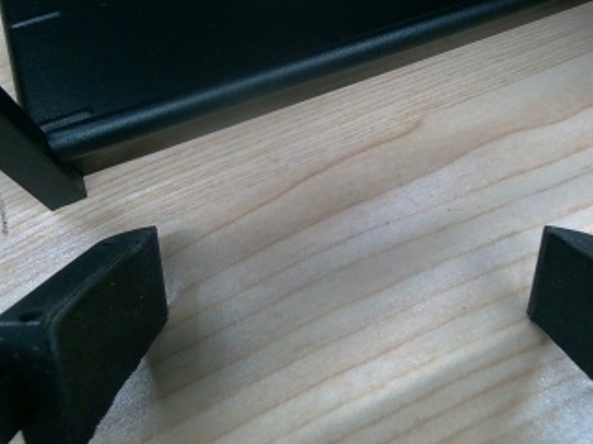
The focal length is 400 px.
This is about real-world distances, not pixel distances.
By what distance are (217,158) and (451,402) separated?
0.08 m

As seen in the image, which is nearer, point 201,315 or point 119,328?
point 119,328

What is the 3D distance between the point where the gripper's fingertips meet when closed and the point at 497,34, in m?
0.08

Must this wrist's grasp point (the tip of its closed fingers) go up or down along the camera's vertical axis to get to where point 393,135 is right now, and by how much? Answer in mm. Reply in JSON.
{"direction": "up", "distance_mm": 30}

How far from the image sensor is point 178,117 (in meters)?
0.09

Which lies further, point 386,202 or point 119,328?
point 386,202

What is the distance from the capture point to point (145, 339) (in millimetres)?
73

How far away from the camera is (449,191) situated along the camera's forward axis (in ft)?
0.33

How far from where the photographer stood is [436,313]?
3.40 inches

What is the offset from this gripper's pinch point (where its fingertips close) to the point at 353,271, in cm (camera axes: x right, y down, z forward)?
(0.0, 0.5, -2.1)

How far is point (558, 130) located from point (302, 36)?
0.07m

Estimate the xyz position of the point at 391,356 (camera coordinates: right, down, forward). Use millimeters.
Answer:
(20, 28, 83)

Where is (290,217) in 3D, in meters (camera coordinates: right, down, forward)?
(-0.002, -0.001, 0.098)

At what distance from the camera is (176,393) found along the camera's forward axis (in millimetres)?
80

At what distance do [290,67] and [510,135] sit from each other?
0.06 metres

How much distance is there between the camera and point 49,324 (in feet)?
0.17

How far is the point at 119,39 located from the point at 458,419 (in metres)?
0.12

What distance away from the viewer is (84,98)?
0.10 m

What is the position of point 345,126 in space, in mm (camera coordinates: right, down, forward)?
(14, -26, 110)

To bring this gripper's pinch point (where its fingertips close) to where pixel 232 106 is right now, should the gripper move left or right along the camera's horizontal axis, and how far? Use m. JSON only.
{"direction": "left", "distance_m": 0.029}

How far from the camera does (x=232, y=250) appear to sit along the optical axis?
9.4 cm

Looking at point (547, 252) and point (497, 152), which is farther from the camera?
point (497, 152)

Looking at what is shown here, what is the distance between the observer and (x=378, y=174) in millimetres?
103

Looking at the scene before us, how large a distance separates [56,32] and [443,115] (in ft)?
0.36
